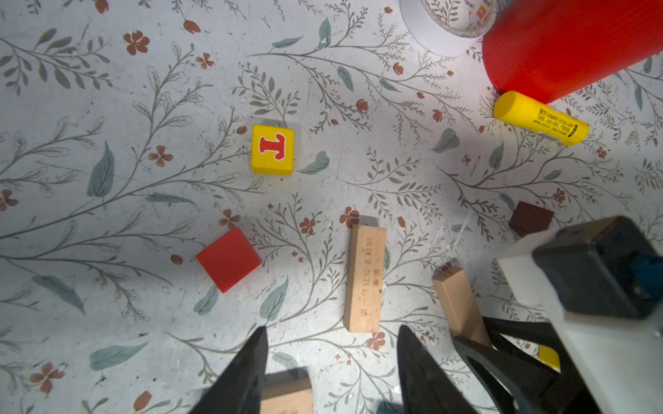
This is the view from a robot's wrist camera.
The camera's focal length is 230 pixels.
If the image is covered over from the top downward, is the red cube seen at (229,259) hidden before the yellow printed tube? no
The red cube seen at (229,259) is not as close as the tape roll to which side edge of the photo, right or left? right
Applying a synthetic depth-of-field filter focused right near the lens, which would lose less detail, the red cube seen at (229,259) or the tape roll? the red cube
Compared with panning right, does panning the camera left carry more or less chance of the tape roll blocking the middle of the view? less
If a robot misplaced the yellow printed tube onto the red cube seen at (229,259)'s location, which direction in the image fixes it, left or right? right
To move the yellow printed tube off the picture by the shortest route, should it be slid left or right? right
